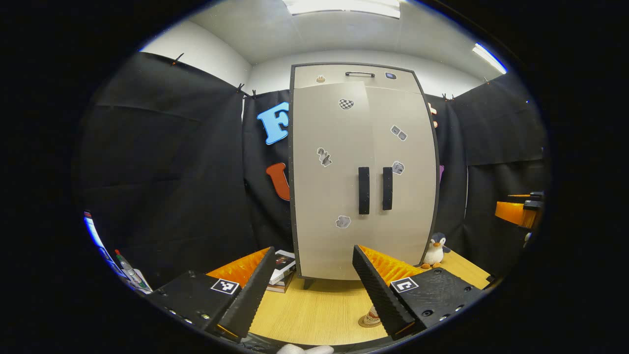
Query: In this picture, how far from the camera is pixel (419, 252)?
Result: 17.7 inches
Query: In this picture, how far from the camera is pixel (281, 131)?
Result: 42.0 inches
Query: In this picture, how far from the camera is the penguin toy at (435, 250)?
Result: 22.0 inches
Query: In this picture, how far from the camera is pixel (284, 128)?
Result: 41.9 inches
